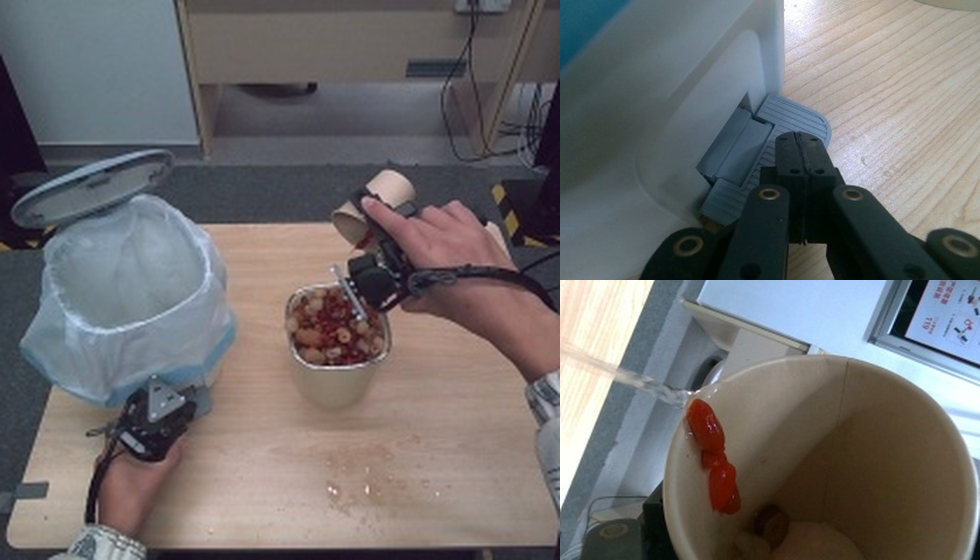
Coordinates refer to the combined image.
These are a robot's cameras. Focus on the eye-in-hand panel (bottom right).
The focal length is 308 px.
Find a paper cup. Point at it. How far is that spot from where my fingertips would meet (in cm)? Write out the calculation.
Where the fingertips would meet: at (804, 467), depth ≈ 11.2 cm
Paper cup: at (821, 492), depth ≈ 14.7 cm
Forward = object depth − fingertip depth = 14.7 − 11.2 = 3.5 cm
Right of the fingertips ≈ 1.1 cm
Down from the fingertips ≈ 1.4 cm
Straight-line distance = √(forward² + right² + down²) = √(3.5² + 1.1² + 1.4²) = 3.9 cm
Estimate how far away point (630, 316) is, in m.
0.400
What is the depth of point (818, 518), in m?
0.159
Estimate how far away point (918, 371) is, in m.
1.343
